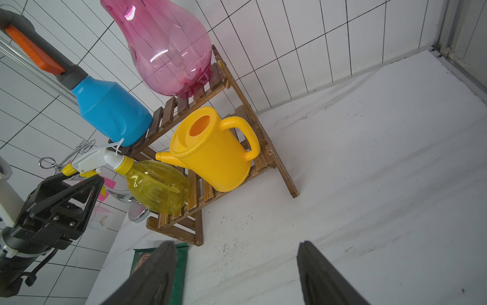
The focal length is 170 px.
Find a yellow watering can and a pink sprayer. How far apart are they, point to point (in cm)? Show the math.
Yellow watering can: pixel (205, 148), depth: about 24.5 cm
Pink sprayer: pixel (166, 36), depth: about 25.3 cm
Difference in the image plane: about 16.6 cm
Depth difference = 25.3 - 24.5 = 0.8 cm
Distance = sqrt(difference in the image plane^2 + depth difference^2) = sqrt(16.6^2 + 0.8^2) = 16.6 cm
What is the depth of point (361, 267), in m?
0.282
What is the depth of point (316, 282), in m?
0.075
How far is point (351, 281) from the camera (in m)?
0.278
